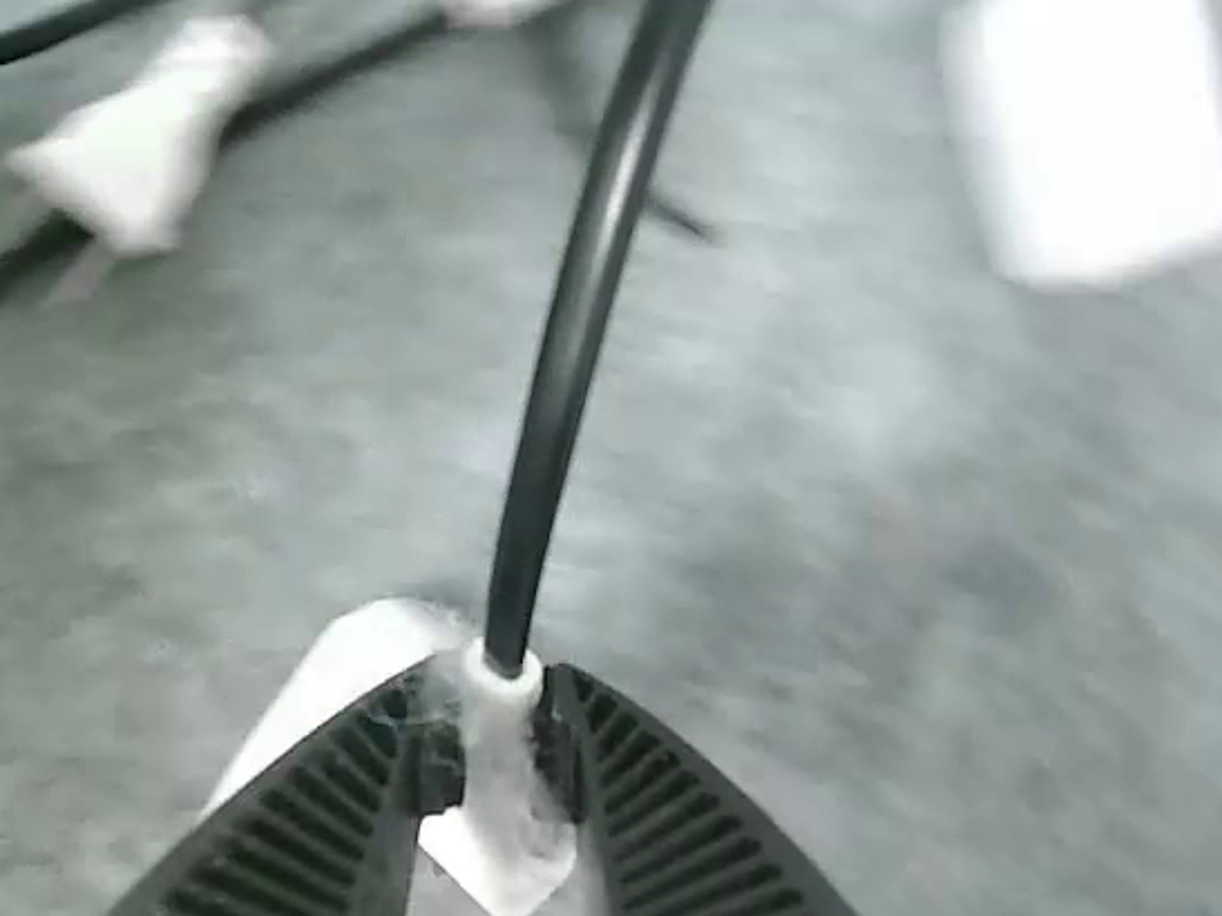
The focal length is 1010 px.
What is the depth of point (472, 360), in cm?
18.8
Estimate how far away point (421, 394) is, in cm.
18.8
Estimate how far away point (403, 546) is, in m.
0.187
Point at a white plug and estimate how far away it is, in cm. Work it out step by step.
Location: (126, 161)
Endpoints: (70, 216), (256, 79)
Size in the image = sqrt((256 - 70)^2 + (216 - 79)^2) = 231 px
Physical size ≈ 4.3 cm
Depth = focal length * physical size / size in the image = 1010 * 4.3 / 231 = 18.8 cm
